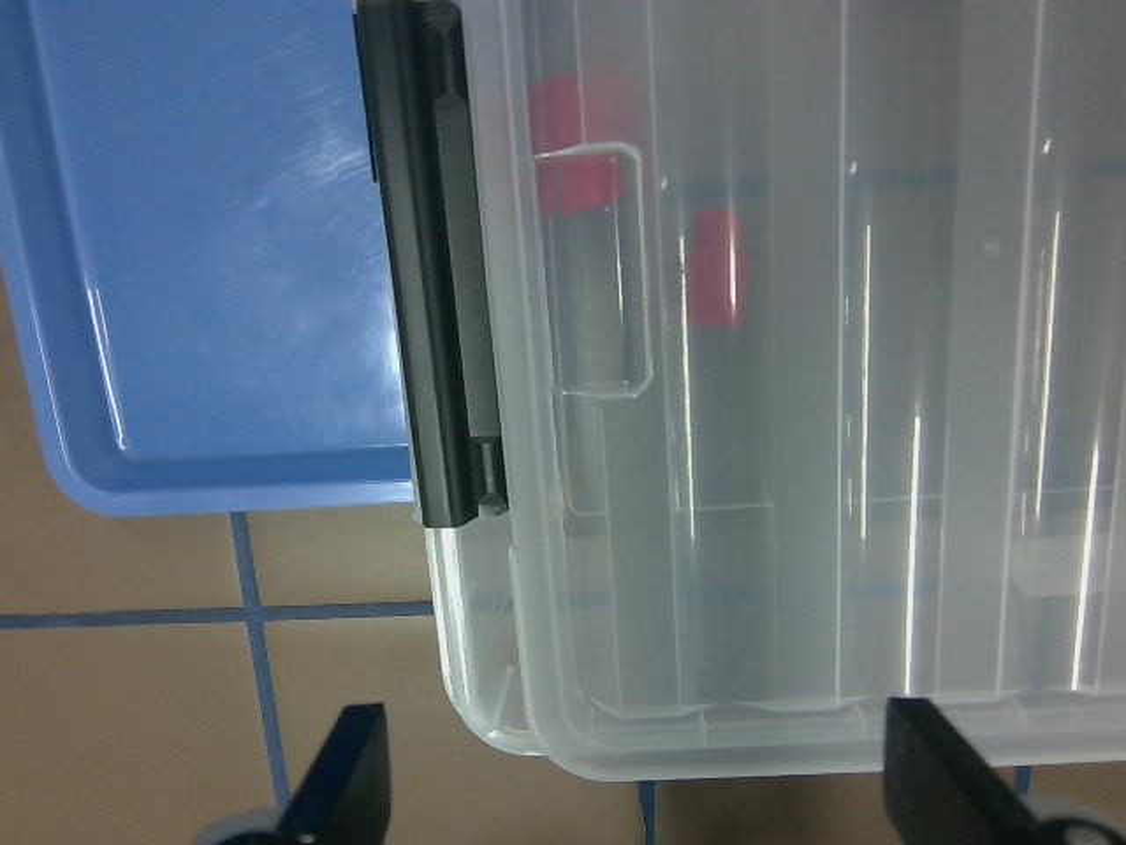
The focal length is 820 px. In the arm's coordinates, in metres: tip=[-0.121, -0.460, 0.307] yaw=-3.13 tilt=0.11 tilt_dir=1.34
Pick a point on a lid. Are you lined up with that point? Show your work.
Lid: pixel (194, 250)
Going straight down, the gripper lands at: (606, 408)
Error right in the image ≈ -0.226 m
Error up in the image ≈ 0.093 m
Image right, in the arm's axes = (cos(yaw), sin(yaw)) = (cos(-3.13), sin(-3.13)) = (-1.000, -0.012)
Image up, in the arm's axes = (-sin(yaw), cos(yaw)) = (0.012, -1.000)
Move = error right · image right + error up · image up = -0.226 · (-1.000, -0.012) + 0.093 · (0.012, -1.000) = (0.227, -0.090) m
New position = tip + move = (-0.121, -0.460) + (0.227, -0.090) = (0.106, -0.550) m
Length of the move = √(0.227² + (-0.090)²) = 0.244 m
Lined up (within 0.02 m)? 0.244 ≥ 0.02, so no
